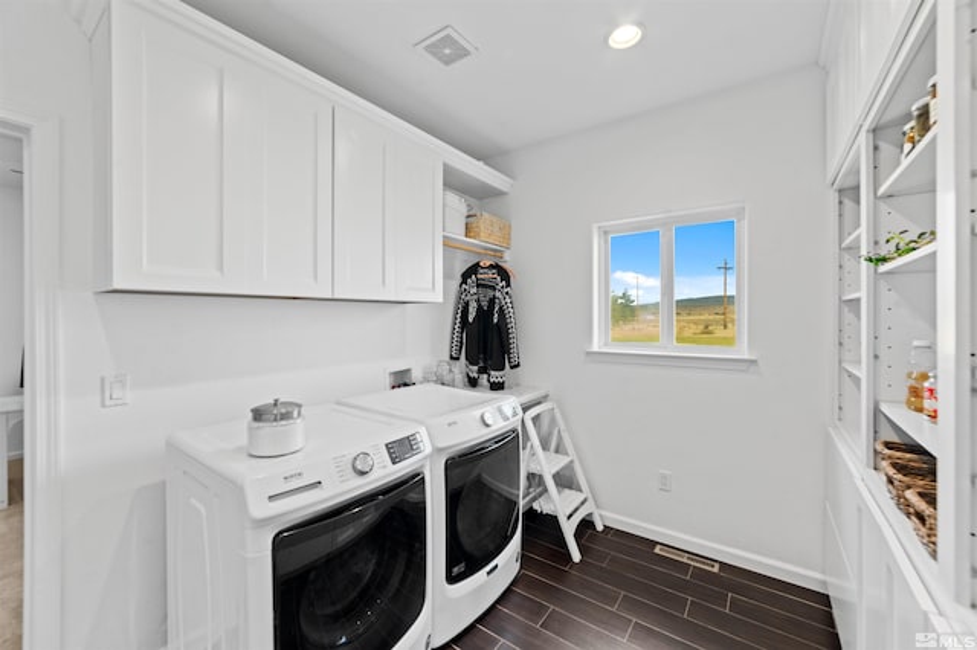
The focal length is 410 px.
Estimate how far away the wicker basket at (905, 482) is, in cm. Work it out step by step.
Opposite edges: (886, 482), (936, 482)
True span ≈ 13.9 cm
Apparent span = 936 − 886 = 50 px
Depth = focal length × true span ÷ apparent span = 410 × 13.9 ÷ 50 = 114.0 cm
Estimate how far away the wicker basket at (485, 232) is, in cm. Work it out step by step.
Opposite edges: (465, 222), (511, 234)
True span ≈ 33.2 cm
Apparent span = √((511 − 465)² + (234 − 222)²) = 48 px
Depth = focal length × true span ÷ apparent span = 410 × 33.2 ÷ 48 = 283.6 cm
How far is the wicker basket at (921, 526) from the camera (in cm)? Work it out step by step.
Opposite edges: (931, 490), (933, 557)
True span ≈ 15.6 cm
Apparent span = √((933 − 931)² + (557 − 490)²) = 67 px
Depth = focal length × true span ÷ apparent span = 410 × 15.6 ÷ 67 = 95.5 cm
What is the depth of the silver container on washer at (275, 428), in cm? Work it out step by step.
Opposite edges: (276, 398), (275, 457)
True span ≈ 18.1 cm
Apparent span = √((276 − 275)² + (457 − 398)²) = 59 px
Depth = focal length × true span ÷ apparent span = 410 × 18.1 ÷ 59 = 125.8 cm
